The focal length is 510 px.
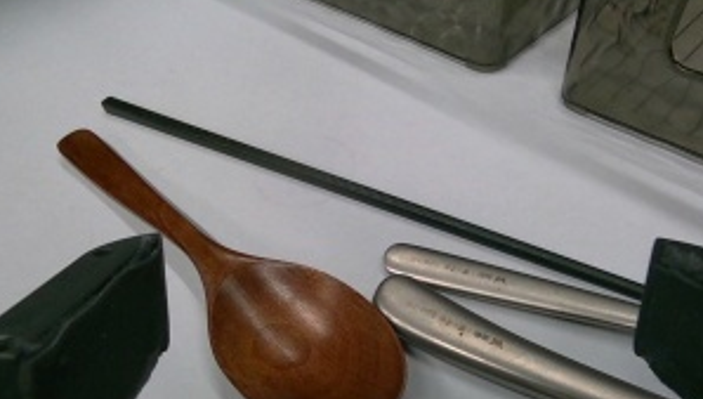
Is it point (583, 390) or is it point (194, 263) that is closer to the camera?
point (583, 390)

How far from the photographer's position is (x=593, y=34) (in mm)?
181

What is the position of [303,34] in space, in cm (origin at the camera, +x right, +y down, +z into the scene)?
(-2.5, -8.6, 26.9)

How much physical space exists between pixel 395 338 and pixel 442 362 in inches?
0.77

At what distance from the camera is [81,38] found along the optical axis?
294 millimetres

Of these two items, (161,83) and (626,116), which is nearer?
(626,116)

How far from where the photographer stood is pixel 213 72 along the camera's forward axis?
0.254m

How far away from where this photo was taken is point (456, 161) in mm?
193

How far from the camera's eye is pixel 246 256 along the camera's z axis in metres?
0.158

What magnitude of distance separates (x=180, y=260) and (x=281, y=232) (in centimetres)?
3.6

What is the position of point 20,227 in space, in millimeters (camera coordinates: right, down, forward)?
(-127, 11, 194)

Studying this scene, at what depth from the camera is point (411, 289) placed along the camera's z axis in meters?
0.151

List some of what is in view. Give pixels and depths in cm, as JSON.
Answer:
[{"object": "spoon", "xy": [303, 338], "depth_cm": 12.6}]

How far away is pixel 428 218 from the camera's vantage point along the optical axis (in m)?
0.174

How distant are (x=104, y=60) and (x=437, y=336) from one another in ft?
0.767

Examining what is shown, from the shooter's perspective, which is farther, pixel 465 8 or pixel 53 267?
pixel 465 8

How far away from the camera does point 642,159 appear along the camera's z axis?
0.599ft

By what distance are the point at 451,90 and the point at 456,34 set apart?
2.6 cm
